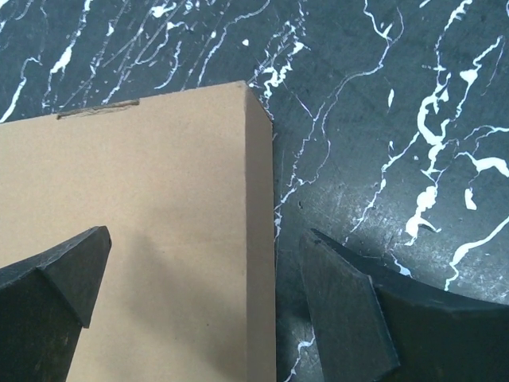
> How should I move, left or right, to get my gripper in line with the cardboard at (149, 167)? Tell me briefly.
Should be left.
> Teleop check — nudging the hand 0.82 inches forward, would it still be short of the cardboard?
yes
